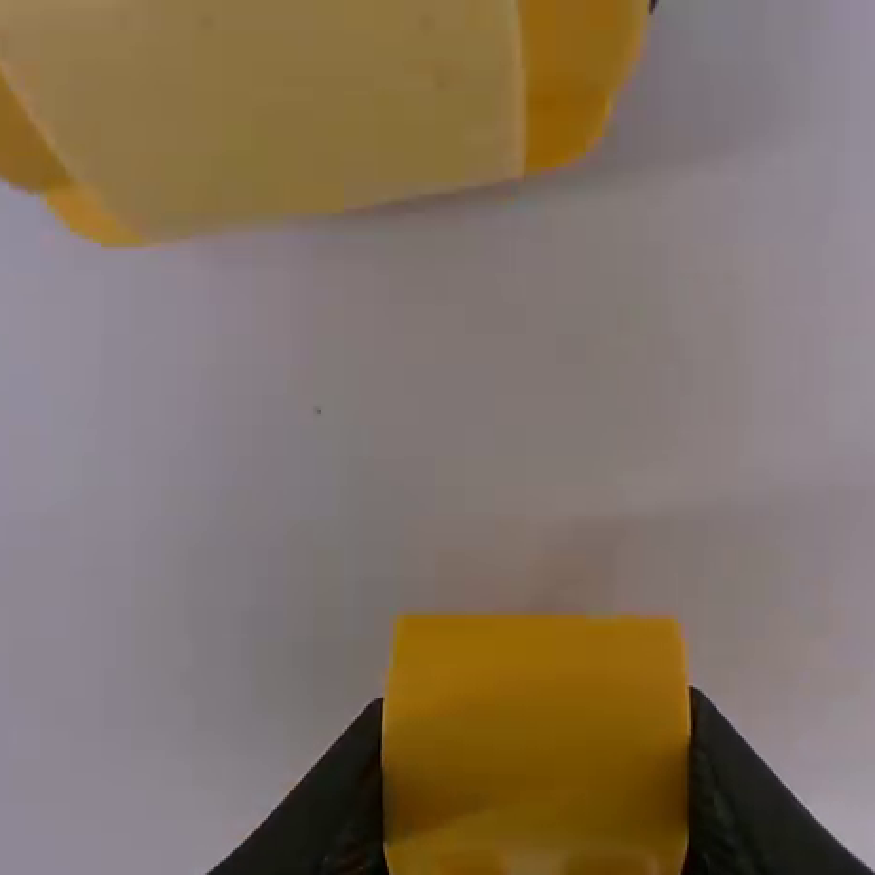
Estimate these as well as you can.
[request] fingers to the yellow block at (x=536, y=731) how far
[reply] roughly 1.6 cm
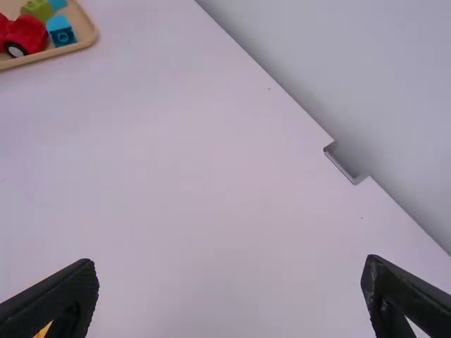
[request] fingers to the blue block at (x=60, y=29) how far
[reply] roughly 43.2 cm
